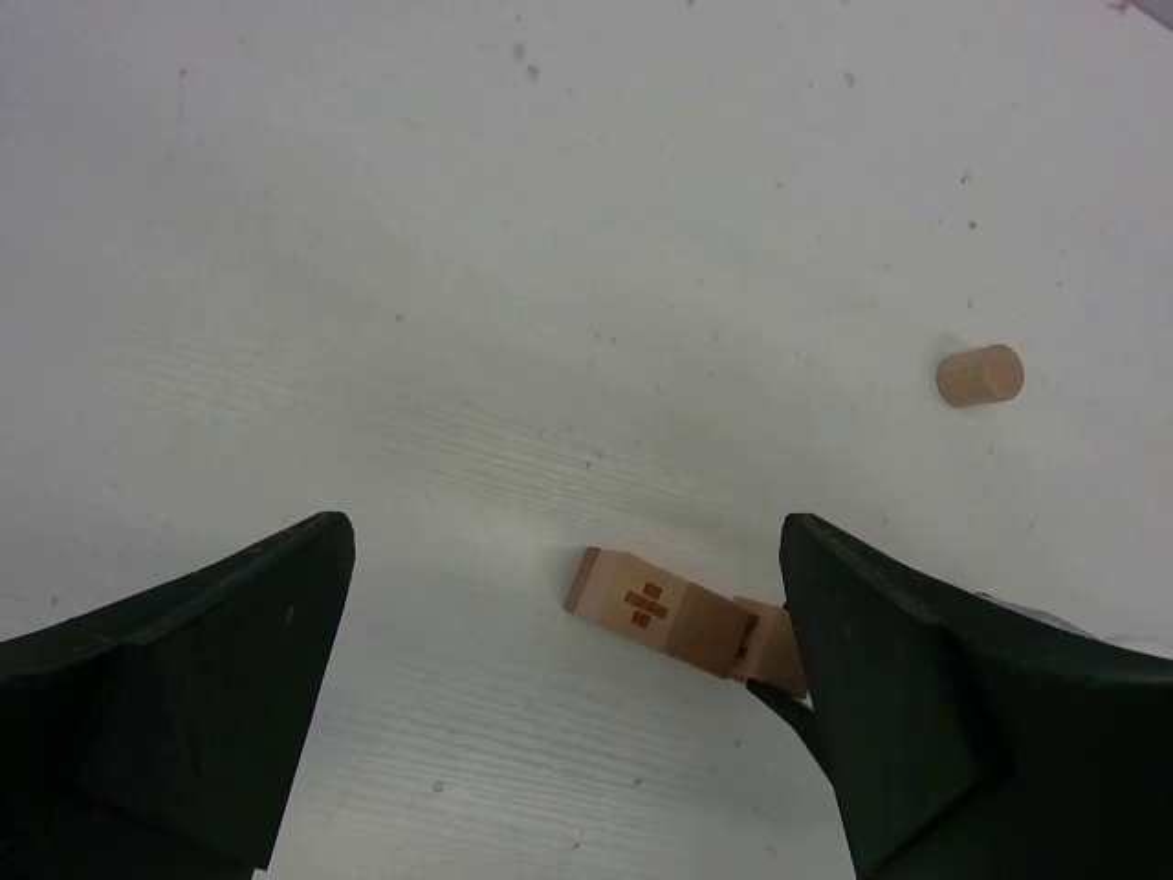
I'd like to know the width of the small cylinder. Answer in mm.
27 millimeters or so.

